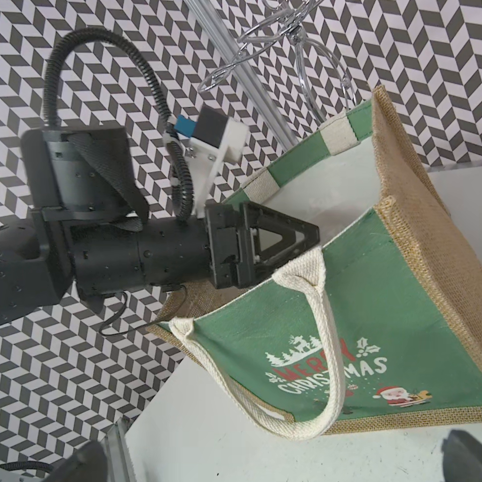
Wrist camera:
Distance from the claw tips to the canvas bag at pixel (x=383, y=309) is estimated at 6.7 in.
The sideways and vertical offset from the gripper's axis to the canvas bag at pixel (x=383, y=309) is 3.6 in to the right and 1.7 in down.
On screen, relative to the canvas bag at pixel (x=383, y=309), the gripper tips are lower.
